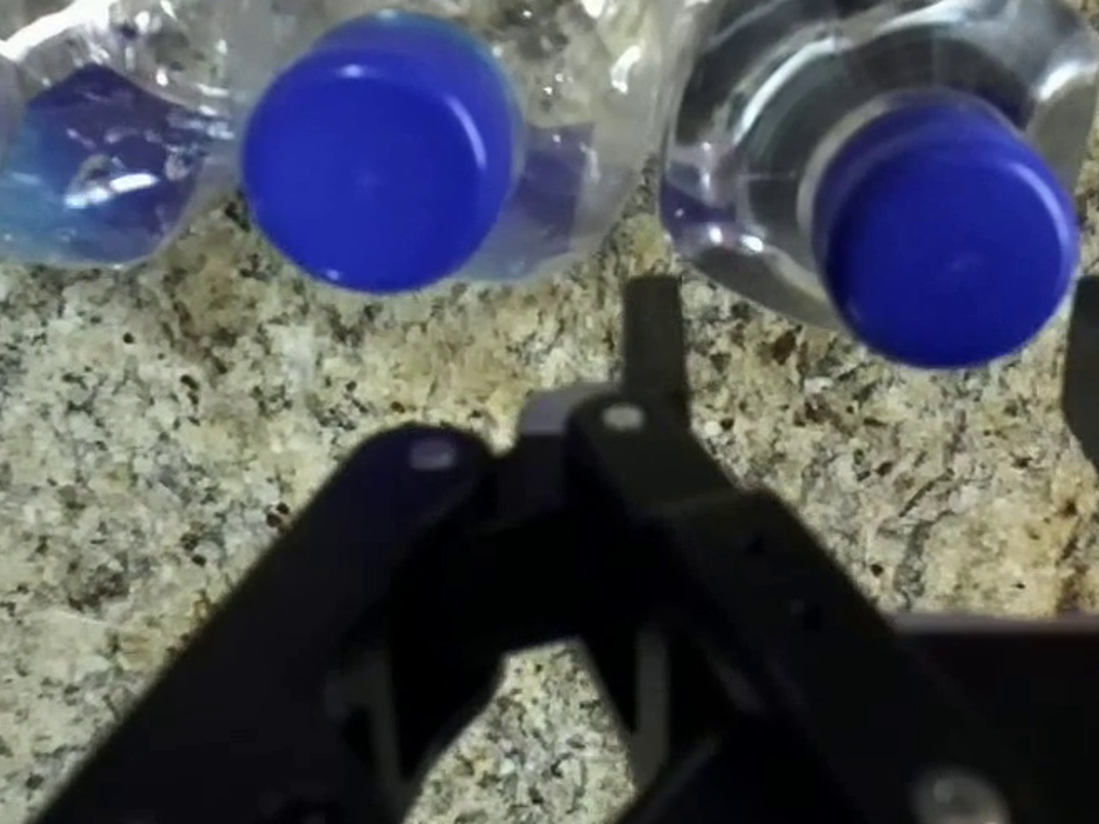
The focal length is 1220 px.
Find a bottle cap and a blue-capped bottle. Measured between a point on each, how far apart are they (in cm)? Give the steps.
Bottle cap: at (943, 207), depth ≈ 13.9 cm
Blue-capped bottle: at (883, 115), depth ≈ 15.4 cm
Difference across the image ≈ 1.3 cm
Depth difference = 15.4 - 13.9 = 1.5 cm
Distance = √(difference across the image² + depth difference²) = √(1.3² + 1.5²) = 2.0 cm
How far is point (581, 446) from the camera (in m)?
0.119
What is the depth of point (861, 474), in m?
0.354
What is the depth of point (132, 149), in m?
0.180
